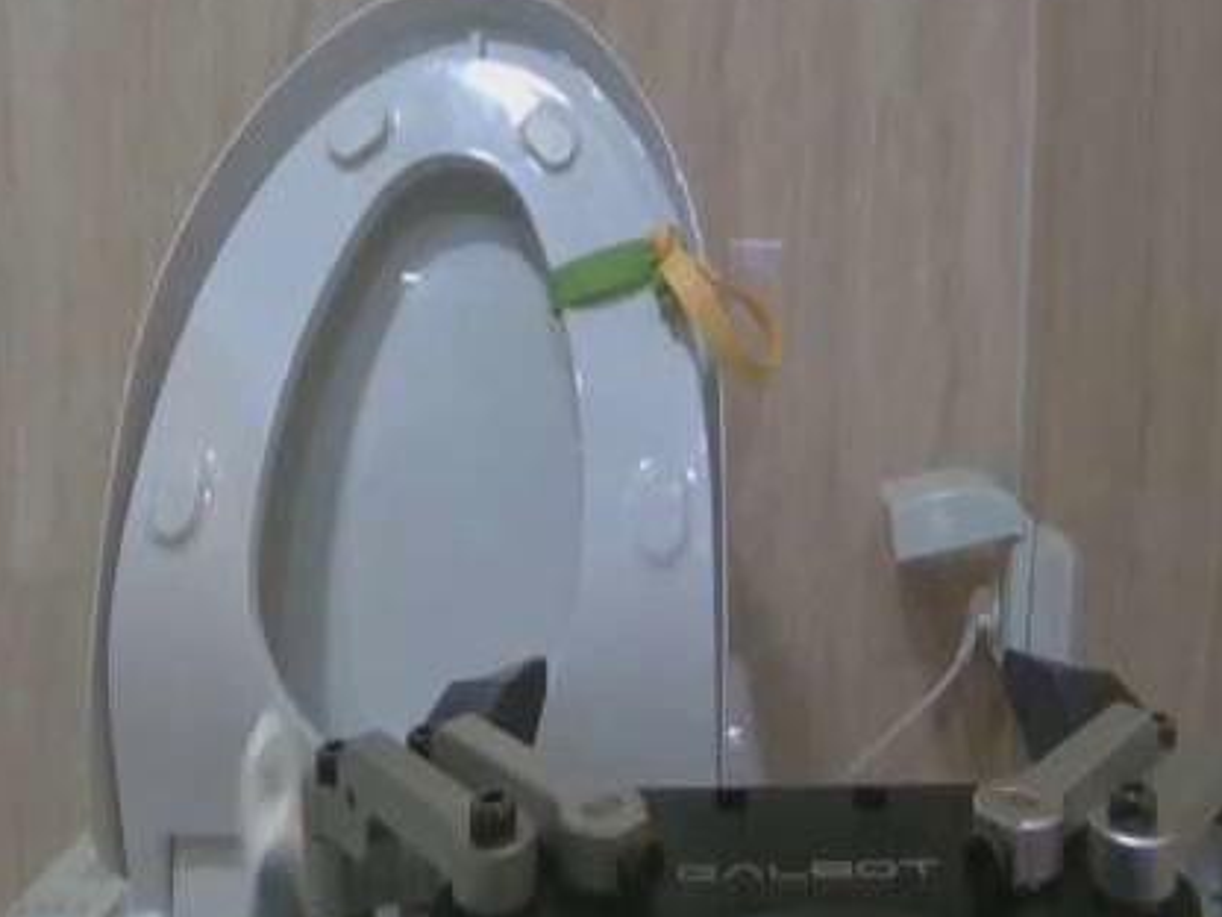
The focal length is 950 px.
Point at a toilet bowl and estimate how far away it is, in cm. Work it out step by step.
Pixel: (398, 480)
Edge pixels: (117, 461), (717, 415)
Size in the image = sqrt((717 - 117)^2 + (461 - 415)^2) = 602 px
Physical size ≈ 37.7 cm
Distance from the camera = focal length * physical size / size in the image = 950 * 37.7 / 602 = 59.5 cm
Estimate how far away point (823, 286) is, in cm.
90.3
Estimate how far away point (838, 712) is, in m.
0.889
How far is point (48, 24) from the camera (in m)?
0.891
